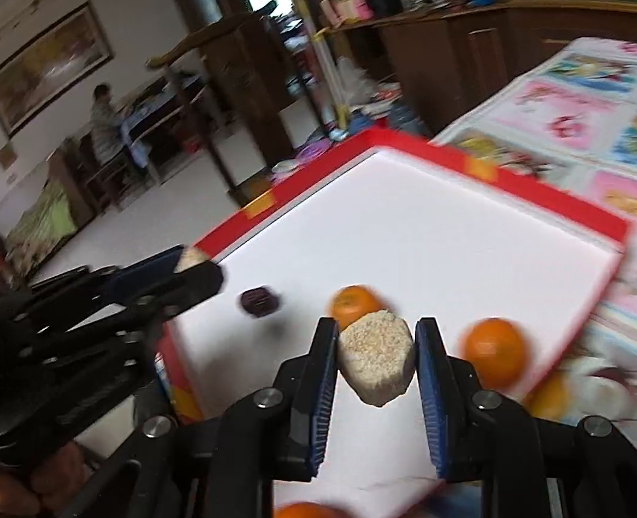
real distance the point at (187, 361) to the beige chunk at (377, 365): 199 mm.
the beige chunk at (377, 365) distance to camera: 102 mm.
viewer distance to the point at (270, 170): 1157 mm.
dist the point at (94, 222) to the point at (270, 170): 3409 mm.
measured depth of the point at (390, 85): 1800 mm.
